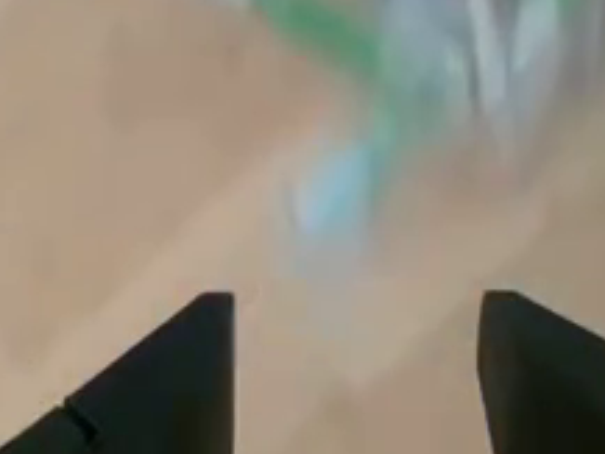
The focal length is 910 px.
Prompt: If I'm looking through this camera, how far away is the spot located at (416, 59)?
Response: The camera is 34.0 cm from the spot located at (416, 59).

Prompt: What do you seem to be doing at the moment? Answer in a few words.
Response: Possibly reaching for a blurry item

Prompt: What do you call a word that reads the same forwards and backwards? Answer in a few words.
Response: A palindrome

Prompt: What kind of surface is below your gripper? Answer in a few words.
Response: A plain beige or tan surface

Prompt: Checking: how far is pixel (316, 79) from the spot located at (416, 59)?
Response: 4.0 cm

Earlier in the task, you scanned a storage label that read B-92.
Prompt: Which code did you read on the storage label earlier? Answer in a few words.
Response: B-92

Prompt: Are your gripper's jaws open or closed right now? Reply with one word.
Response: Open

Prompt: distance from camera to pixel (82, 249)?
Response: Looks like 36.8 cm.

